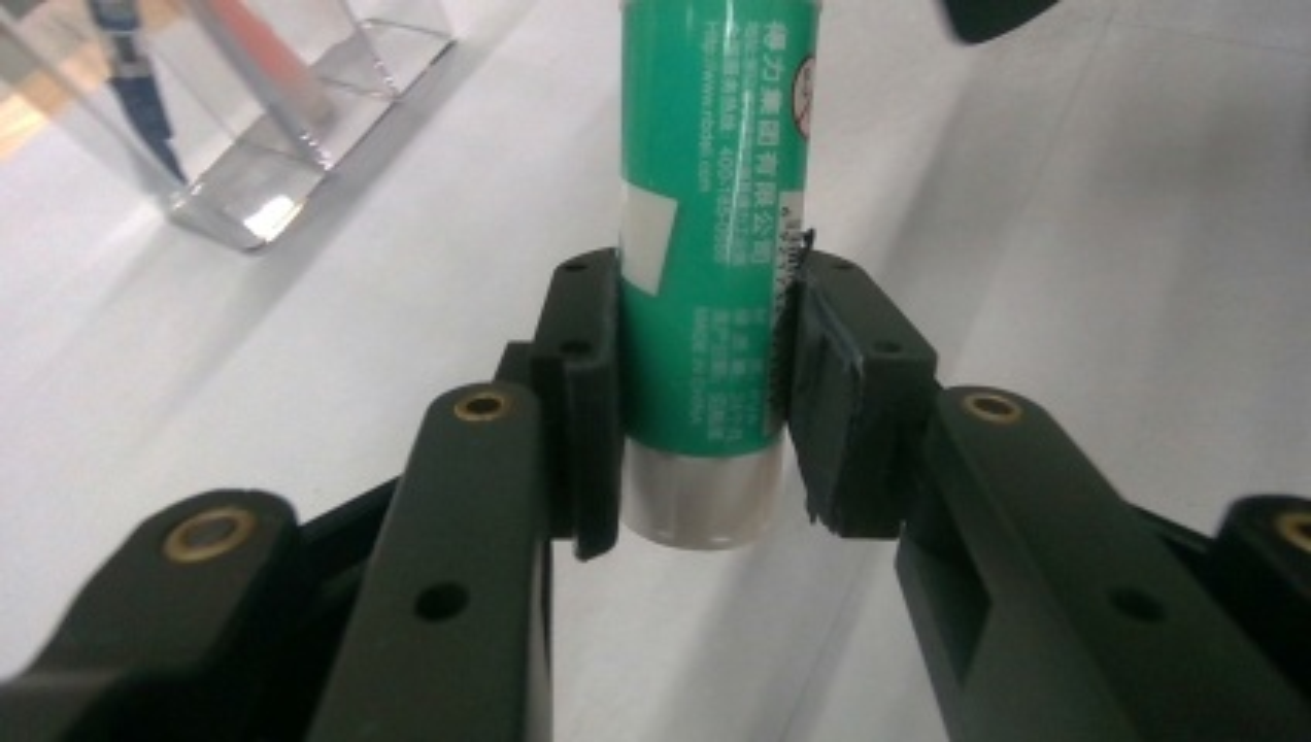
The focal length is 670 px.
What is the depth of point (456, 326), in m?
0.203
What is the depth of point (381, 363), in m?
0.201
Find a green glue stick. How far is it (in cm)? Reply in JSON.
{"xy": [715, 54], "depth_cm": 7.0}
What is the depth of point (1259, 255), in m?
0.170
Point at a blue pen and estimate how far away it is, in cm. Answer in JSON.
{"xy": [125, 54], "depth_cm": 18.2}
